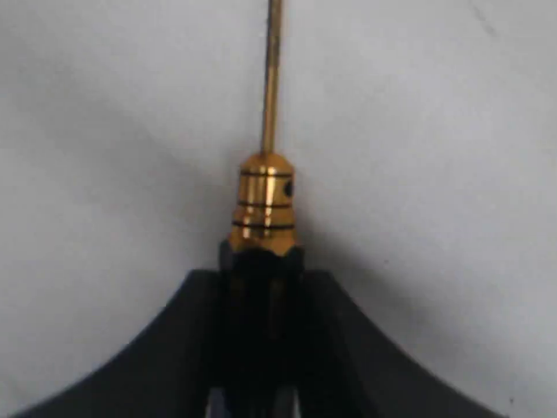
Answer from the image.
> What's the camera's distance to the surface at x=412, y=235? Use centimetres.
about 12.9 cm
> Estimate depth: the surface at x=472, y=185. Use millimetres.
about 127 mm
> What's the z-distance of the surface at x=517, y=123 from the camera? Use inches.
about 4.9 in
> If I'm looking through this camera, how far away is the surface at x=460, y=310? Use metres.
about 0.132 m
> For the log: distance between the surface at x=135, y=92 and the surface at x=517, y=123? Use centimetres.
about 9.1 cm
